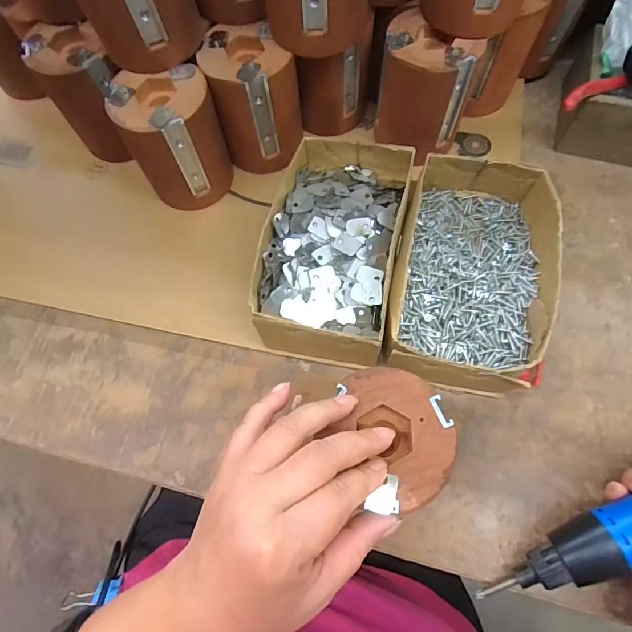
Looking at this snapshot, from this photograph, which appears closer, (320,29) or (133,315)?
(320,29)

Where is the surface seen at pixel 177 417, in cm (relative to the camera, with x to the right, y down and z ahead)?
(-11.3, 8.3, 33.8)

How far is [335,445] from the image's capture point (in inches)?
7.91

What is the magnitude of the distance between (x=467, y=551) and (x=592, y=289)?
0.243m

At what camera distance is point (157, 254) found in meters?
0.393

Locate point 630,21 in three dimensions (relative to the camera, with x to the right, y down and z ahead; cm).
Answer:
(26.9, -25.1, 35.3)

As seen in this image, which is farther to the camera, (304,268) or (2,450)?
(2,450)

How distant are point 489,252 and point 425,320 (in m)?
0.099

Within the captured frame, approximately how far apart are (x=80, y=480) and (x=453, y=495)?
35.95 inches

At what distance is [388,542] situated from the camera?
29.9cm

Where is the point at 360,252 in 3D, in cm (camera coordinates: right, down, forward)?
(3.6, -5.1, 33.0)

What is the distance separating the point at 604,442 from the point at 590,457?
1.7 cm

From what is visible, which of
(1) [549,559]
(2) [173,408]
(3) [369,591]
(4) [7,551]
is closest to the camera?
(1) [549,559]

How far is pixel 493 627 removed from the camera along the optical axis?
2.726 ft

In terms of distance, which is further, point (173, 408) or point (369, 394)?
point (173, 408)

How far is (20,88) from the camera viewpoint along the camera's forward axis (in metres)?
0.445

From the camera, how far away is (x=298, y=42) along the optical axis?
317 millimetres

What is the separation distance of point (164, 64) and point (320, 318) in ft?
0.769

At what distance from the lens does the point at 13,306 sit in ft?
1.264

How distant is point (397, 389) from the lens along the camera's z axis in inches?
9.45

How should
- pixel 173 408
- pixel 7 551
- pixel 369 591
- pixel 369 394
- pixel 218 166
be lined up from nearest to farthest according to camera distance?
pixel 369 394, pixel 369 591, pixel 173 408, pixel 218 166, pixel 7 551

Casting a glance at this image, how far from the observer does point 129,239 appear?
0.399 meters

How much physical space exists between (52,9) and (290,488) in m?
0.424
